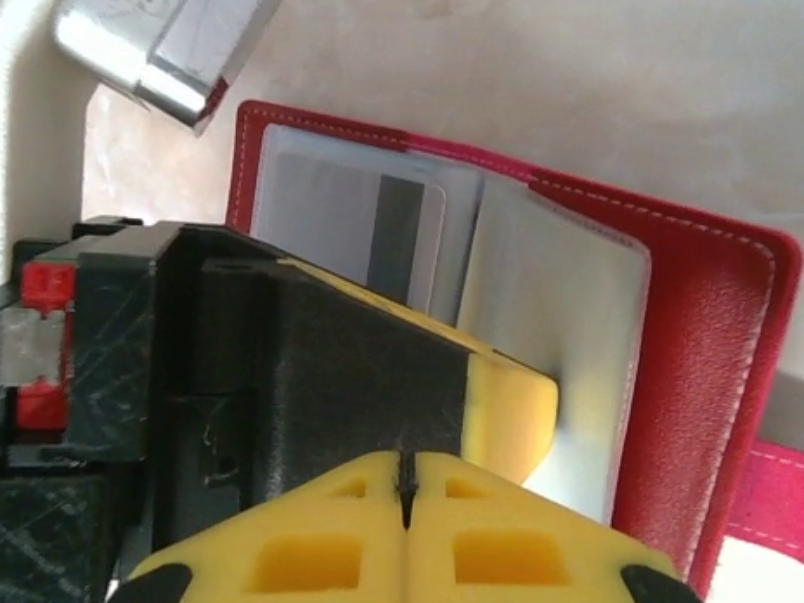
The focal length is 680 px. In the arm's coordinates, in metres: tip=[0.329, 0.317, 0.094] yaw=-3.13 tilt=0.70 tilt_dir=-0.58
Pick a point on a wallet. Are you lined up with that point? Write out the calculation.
Wallet: pixel (650, 304)
Spot straight below the gripper: (572, 380)
Gap right in the image ≈ 0.014 m
Gap up in the image ≈ 0.018 m
Image right, in the arm's axes = (cos(yaw), sin(yaw)) = (cos(-3.13), sin(-3.13)) = (-1.000, -0.012)
Image up, in the arm's axes = (-sin(yaw), cos(yaw)) = (0.012, -1.000)
Move = gap right × image right + gap up × image up = 0.014 × (-1.000, -0.012) + 0.018 × (0.012, -1.000) = (-0.014, -0.018) m
Goal = tip + move = (0.329, 0.317) + (-0.014, -0.018) = (0.315, 0.299) m
Distance to move = √((-0.014)² + (-0.018)²) = 0.023 m
Lined up (within 0.02 m)? 0.023 ≥ 0.02, so no
